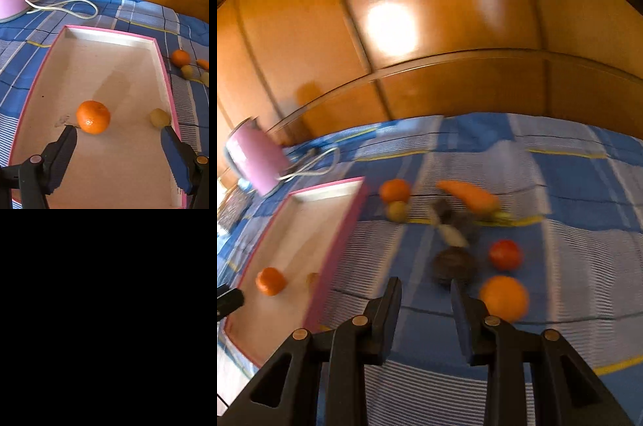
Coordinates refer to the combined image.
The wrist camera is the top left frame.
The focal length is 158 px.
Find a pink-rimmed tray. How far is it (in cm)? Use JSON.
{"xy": [35, 84], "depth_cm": 18.7}
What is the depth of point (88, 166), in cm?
15.9
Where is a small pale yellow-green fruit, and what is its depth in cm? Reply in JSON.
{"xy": [159, 118], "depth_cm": 19.3}
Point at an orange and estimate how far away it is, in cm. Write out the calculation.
Pixel: (93, 117)
Edges: (76, 113), (110, 122)
Apparent size = √((110 − 76)² + (122 − 113)²) = 35 px
Actual size ≈ 3.9 cm
Depth = focal length × actual size / apparent size = 158 × 3.9 / 35 = 17.6 cm
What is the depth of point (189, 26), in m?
0.421
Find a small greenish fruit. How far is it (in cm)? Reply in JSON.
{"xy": [187, 71], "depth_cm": 27.6}
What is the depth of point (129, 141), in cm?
18.8
